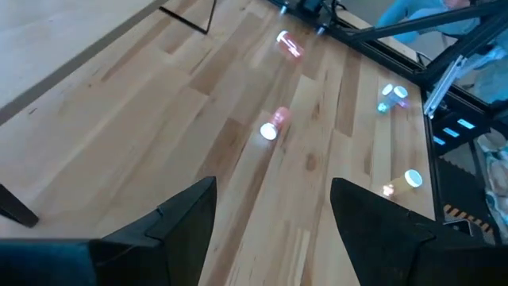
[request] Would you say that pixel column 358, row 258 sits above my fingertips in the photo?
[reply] No.
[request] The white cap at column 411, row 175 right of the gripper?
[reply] Yes
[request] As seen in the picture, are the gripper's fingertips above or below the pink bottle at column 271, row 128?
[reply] The gripper's fingertips appear below the pink bottle at column 271, row 128 in the picture.
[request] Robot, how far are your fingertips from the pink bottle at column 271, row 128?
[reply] I estimate 31.2 cm.
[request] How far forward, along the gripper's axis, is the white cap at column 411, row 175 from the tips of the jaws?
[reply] Something like 25.8 cm.
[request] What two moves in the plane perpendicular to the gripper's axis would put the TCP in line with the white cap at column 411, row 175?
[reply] It's 22.9 cm right and 12.2 cm down.
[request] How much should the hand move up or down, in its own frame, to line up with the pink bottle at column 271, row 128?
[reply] You'd move 6.2 cm down.
